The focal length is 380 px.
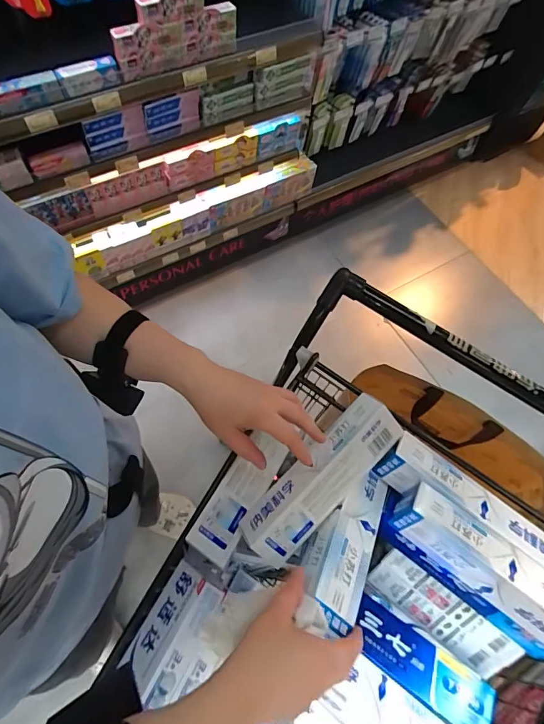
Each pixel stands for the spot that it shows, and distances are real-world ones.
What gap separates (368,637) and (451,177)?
8.254 feet

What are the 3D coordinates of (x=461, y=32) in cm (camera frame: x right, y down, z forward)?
(82.6, -145.2, 157.0)

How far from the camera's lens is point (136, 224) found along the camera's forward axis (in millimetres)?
1308

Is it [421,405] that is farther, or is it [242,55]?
[242,55]

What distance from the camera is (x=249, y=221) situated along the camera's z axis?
1588mm

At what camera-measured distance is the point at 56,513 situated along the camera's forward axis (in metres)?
0.323

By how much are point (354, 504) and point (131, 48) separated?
1050 millimetres

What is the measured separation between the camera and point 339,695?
1.626 ft

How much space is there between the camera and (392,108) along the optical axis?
1.808m

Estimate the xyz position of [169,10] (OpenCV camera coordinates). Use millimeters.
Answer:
(-237, -818, 769)

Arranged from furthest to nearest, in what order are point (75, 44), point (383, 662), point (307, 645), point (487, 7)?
point (487, 7), point (75, 44), point (383, 662), point (307, 645)

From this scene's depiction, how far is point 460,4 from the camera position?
1395 millimetres

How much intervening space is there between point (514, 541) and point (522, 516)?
3.7cm

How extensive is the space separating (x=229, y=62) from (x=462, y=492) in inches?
44.91

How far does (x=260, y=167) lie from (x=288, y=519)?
1318 millimetres

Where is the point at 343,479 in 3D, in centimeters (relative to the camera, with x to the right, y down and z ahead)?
(8.0, 13.1, 48.1)

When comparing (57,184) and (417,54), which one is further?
(417,54)

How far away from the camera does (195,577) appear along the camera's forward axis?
526mm

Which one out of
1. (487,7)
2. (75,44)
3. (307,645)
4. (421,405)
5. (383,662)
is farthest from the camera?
(487,7)

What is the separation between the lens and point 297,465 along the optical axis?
49.1 centimetres

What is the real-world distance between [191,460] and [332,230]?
1415 mm

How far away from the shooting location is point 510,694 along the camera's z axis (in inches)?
34.90

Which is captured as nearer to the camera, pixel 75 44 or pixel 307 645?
pixel 307 645
